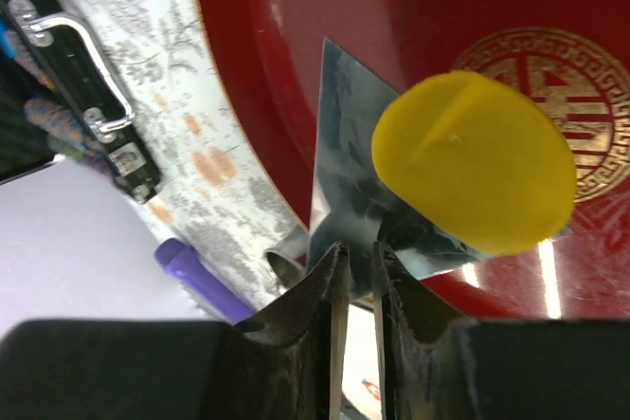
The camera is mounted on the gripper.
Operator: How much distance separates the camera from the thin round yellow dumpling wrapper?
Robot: 0.11 m
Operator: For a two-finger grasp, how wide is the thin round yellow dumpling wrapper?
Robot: 0.05 m
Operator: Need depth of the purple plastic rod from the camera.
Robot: 0.57 m
